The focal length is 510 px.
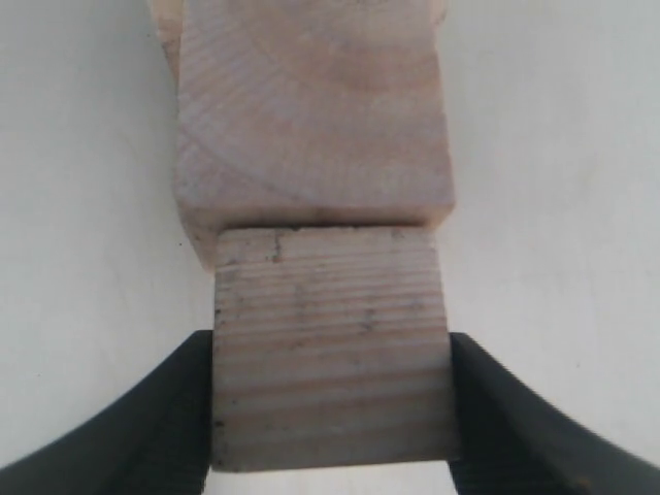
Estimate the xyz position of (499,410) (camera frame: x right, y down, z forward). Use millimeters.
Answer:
(28, 30, 84)

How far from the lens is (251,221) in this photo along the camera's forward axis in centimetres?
10.5

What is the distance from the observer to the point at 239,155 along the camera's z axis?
0.103 metres

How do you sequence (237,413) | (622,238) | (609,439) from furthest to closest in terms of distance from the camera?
1. (622,238)
2. (609,439)
3. (237,413)

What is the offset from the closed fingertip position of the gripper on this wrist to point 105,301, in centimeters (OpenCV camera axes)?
(-6.7, -0.9, 3.6)

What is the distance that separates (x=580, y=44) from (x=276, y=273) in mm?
169

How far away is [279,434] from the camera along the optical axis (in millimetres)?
96

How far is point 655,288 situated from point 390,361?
121 mm

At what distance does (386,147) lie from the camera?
10.5 centimetres

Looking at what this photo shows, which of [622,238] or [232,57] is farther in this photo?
[622,238]

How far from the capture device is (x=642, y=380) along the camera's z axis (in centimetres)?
16.1

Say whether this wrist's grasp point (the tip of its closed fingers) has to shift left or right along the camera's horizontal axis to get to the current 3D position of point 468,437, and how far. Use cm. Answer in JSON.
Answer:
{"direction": "right", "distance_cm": 2.7}

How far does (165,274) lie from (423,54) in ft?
0.334

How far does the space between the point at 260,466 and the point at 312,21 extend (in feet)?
0.301

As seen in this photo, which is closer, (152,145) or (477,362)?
(477,362)

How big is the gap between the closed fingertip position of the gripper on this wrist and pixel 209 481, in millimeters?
57

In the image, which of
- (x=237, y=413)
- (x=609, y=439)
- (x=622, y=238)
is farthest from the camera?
(x=622, y=238)

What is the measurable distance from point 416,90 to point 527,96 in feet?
0.335

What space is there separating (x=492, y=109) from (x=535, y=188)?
33mm

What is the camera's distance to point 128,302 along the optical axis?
0.514 ft

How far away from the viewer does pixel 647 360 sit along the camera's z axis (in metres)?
0.164

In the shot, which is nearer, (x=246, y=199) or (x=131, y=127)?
(x=246, y=199)

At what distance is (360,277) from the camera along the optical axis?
0.338 ft

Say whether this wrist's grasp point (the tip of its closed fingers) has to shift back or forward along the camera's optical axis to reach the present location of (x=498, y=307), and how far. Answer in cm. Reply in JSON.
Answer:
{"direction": "forward", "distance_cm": 4.5}

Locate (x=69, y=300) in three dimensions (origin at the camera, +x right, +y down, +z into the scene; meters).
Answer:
(-0.078, 0.022, 0.155)

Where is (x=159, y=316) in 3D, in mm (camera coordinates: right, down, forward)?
(-52, 27, 156)

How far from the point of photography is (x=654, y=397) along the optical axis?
16.0 cm
